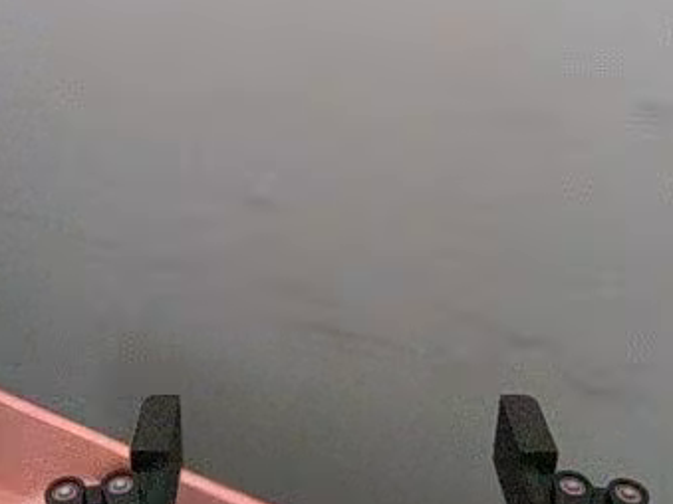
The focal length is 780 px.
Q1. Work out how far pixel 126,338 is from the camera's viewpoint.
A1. 45.6 centimeters

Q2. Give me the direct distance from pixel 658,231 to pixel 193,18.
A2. 22.0 centimeters

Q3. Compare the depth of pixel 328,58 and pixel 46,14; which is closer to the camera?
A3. pixel 328,58

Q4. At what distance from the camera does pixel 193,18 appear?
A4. 35.3 centimeters

